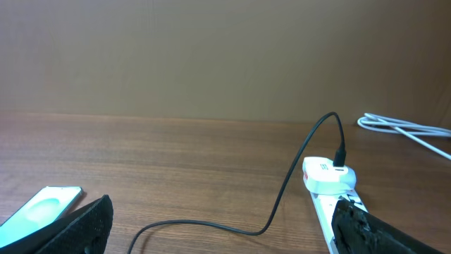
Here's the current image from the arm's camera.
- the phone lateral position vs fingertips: 26.1 cm to the left
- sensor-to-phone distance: 34.4 cm
